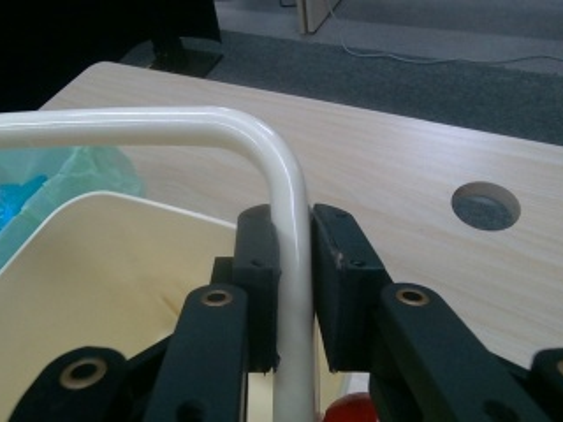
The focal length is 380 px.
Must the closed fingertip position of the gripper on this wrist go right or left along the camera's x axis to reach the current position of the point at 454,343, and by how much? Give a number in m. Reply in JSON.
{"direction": "right", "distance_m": 0.027}

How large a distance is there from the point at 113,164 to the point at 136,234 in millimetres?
90

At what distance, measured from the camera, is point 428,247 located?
0.30 metres

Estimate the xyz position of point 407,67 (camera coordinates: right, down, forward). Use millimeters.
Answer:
(464, -533, 1448)

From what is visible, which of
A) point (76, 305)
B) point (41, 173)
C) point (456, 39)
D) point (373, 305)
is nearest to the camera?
point (373, 305)

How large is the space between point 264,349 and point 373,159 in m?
0.31

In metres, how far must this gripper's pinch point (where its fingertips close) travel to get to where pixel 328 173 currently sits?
0.26

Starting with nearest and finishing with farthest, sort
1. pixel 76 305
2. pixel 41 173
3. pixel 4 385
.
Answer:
pixel 4 385 < pixel 76 305 < pixel 41 173

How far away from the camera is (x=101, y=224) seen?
0.641ft

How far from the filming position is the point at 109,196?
0.600 feet

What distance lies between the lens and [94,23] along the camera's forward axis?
1.31m

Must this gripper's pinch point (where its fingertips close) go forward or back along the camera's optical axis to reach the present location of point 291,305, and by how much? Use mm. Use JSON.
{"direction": "back", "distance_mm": 22}

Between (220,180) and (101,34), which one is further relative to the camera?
(101,34)

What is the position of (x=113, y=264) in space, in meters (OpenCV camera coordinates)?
(-0.098, 0.031, 0.217)

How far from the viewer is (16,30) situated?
1.08m

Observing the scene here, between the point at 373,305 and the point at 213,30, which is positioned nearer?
the point at 373,305

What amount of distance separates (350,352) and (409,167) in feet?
0.97

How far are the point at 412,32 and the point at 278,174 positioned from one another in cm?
172.3

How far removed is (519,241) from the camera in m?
0.30

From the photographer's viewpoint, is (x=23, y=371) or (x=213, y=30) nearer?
(x=23, y=371)

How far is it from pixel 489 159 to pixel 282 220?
308mm

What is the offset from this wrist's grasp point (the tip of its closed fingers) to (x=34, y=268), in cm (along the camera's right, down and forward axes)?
(-12.1, 2.1, 6.4)

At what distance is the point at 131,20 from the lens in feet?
4.78

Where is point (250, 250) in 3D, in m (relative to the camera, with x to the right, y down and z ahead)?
(-0.007, 0.009, 0.085)

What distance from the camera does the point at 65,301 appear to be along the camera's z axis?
0.647 feet

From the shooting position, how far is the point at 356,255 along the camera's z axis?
83 millimetres
